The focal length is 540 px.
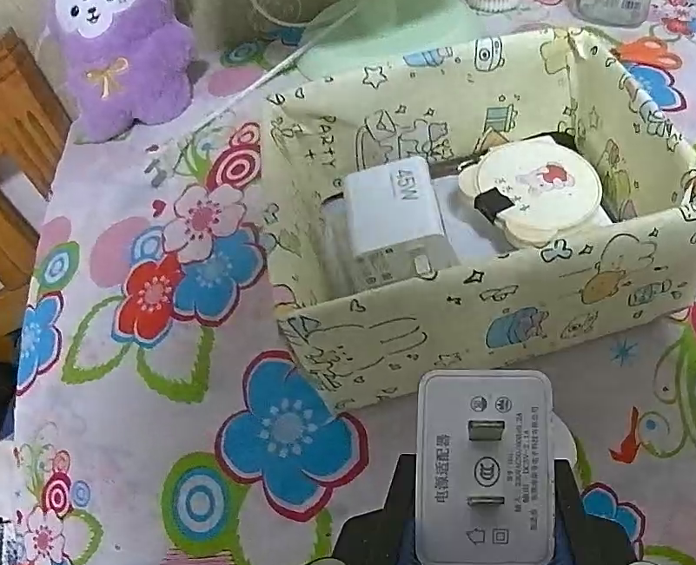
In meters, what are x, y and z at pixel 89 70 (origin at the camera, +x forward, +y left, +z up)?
(0.423, 0.246, 0.193)

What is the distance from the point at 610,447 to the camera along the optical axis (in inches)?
9.11

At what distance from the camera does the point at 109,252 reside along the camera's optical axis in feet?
1.297

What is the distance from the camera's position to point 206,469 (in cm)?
27.8

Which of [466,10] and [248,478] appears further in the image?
[466,10]

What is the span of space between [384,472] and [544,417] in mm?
178

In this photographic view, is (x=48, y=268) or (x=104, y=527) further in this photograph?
(x=48, y=268)

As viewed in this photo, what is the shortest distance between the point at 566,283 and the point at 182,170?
333mm

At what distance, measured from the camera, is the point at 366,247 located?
0.252 meters

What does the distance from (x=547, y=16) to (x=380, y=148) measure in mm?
294

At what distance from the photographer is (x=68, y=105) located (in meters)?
0.533

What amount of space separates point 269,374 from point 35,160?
0.441 meters

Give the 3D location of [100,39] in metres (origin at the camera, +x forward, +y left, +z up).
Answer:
(0.406, 0.232, 0.215)

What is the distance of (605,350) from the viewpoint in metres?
0.261

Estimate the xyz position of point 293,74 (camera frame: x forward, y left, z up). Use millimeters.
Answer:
(474, 59, 194)

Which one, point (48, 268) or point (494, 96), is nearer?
point (494, 96)

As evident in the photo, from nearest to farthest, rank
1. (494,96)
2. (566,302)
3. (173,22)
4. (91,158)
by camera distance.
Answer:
(566,302), (494,96), (173,22), (91,158)

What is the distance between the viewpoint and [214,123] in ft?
1.496

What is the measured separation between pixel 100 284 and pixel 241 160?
0.476 feet

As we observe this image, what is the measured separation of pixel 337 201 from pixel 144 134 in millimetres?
253

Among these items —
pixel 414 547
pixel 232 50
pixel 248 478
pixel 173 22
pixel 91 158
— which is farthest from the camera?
pixel 232 50

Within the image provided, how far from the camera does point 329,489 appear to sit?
0.256 meters

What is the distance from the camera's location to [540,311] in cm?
21.9
